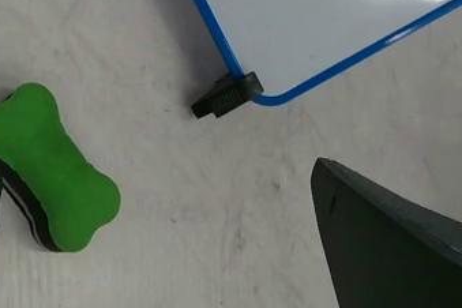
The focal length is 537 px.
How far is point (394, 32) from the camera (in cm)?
30.7
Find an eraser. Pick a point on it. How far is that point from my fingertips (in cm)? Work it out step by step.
Where the fingertips would meet: pixel (154, 171), depth: about 14.9 cm
Eraser: pixel (48, 169), depth: about 22.6 cm
Ahead = object depth - fingertip depth = 22.6 - 14.9 = 7.7 cm
Right of the fingertips: about -4.6 cm
Down from the fingertips: about 0.8 cm
Distance = sqrt(ahead^2 + right^2 + down^2) = sqrt(7.7^2 + (-4.6)^2 + 0.8^2) = 9.0 cm
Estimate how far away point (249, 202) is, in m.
0.32
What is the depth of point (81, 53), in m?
0.27
